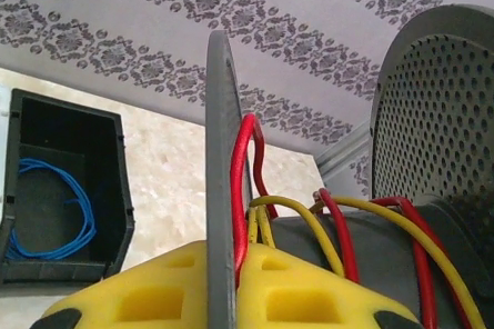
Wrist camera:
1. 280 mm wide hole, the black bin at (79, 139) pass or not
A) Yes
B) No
A) Yes
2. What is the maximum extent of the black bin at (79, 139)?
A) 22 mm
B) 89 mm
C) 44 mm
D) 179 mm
D) 179 mm
